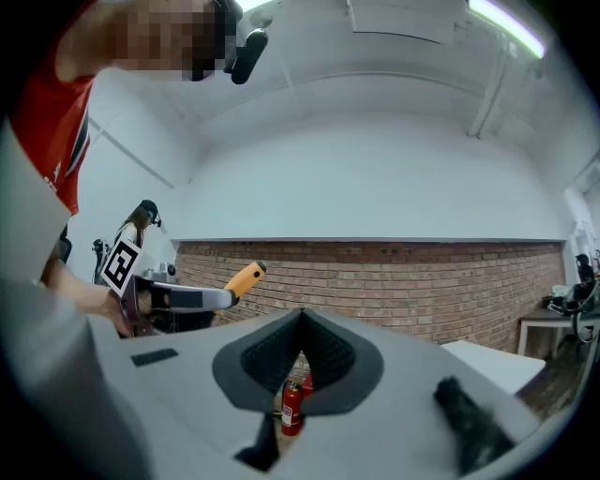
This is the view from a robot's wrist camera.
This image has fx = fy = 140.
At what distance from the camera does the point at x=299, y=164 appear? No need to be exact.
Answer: Close to 120 cm.
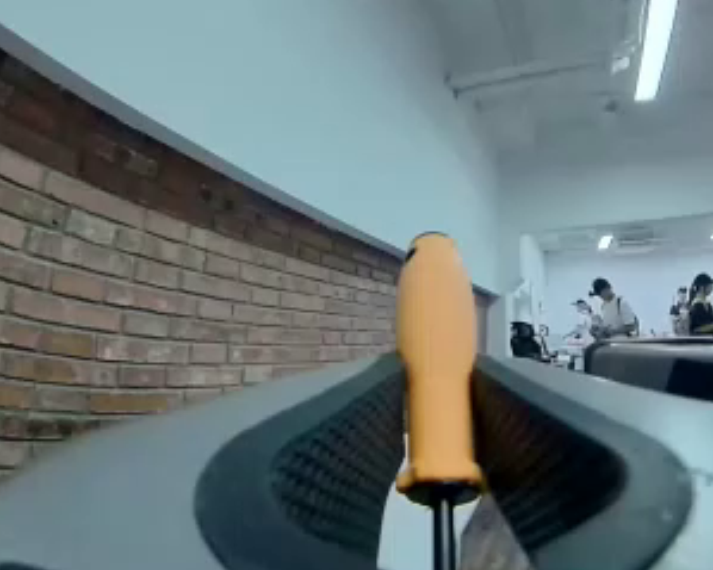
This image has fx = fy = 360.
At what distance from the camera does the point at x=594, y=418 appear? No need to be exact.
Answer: Close to 6 cm.
